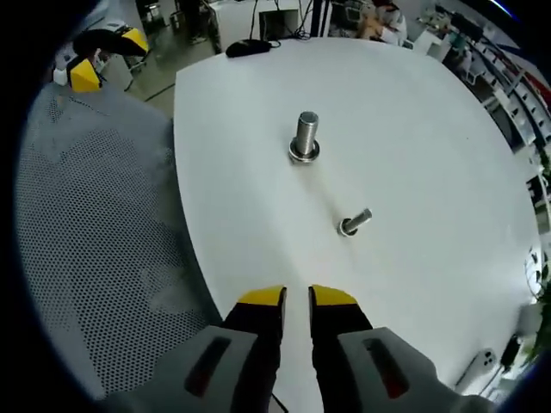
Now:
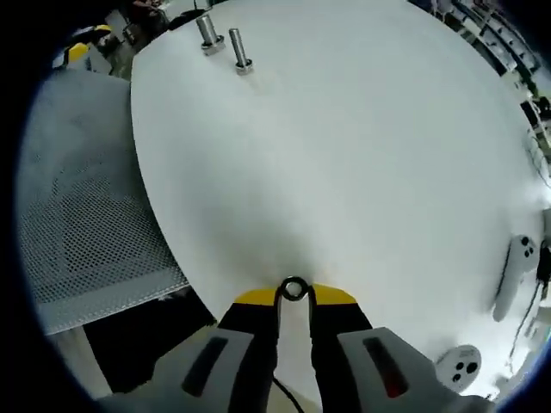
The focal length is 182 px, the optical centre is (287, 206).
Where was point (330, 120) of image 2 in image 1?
[395, 303]
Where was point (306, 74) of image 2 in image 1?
[394, 247]
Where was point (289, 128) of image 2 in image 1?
[369, 310]
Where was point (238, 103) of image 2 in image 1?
[334, 273]
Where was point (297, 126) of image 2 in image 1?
[374, 309]
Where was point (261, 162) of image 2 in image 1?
hidden
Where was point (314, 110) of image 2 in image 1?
[389, 294]
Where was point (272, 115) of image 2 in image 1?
[360, 296]
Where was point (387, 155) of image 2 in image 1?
[417, 326]
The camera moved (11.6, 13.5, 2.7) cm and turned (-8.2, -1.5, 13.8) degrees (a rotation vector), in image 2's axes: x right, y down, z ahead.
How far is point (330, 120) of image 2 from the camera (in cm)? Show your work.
Match in image 1: (395, 303)
Lens distortion: too large to triangulate
Estimated depth ≈ 14.8 cm
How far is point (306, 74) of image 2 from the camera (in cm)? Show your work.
Match in image 1: (394, 247)
Lens distortion: too large to triangulate
Estimated depth ≈ 16.0 cm
